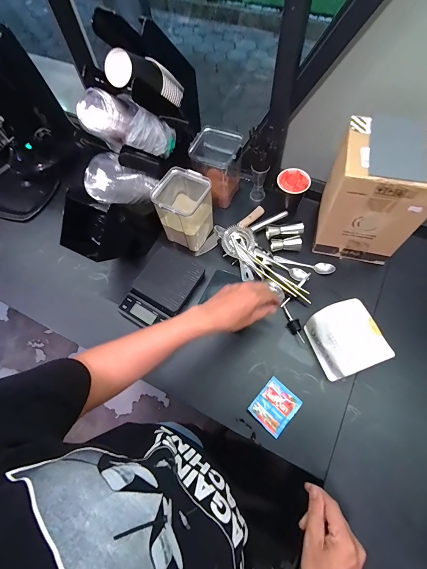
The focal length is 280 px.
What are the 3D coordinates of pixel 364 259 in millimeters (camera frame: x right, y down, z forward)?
(360, -60, 675)

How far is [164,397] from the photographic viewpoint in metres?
1.449

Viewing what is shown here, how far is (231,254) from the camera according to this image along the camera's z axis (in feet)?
2.238

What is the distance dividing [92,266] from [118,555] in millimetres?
648

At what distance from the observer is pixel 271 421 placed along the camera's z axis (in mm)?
557

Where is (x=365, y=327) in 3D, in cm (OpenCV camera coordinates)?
(29.4, 8.4, 54.7)

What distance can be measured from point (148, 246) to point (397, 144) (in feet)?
2.135

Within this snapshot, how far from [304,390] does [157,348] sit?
0.335 m

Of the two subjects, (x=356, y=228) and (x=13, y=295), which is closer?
(x=356, y=228)

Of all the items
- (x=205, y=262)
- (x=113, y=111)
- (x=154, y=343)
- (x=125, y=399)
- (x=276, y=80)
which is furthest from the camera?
(x=125, y=399)

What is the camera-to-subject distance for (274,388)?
57.8cm

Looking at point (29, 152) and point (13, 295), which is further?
point (29, 152)

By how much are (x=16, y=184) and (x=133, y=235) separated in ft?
1.495

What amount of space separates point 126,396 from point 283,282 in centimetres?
115.0

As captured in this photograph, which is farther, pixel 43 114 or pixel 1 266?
pixel 43 114

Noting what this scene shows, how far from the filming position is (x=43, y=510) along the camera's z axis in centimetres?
18.1

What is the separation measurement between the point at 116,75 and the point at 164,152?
157 mm

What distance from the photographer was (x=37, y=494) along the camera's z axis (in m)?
0.184

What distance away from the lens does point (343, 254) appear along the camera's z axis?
0.688 meters

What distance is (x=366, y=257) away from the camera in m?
0.670

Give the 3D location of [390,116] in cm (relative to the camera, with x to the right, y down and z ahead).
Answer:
(39.4, -37.4, 63.0)

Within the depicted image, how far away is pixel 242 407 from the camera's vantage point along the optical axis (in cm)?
57.1

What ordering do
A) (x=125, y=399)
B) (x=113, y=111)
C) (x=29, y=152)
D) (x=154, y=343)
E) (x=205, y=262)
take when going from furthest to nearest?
(x=125, y=399) → (x=29, y=152) → (x=205, y=262) → (x=113, y=111) → (x=154, y=343)
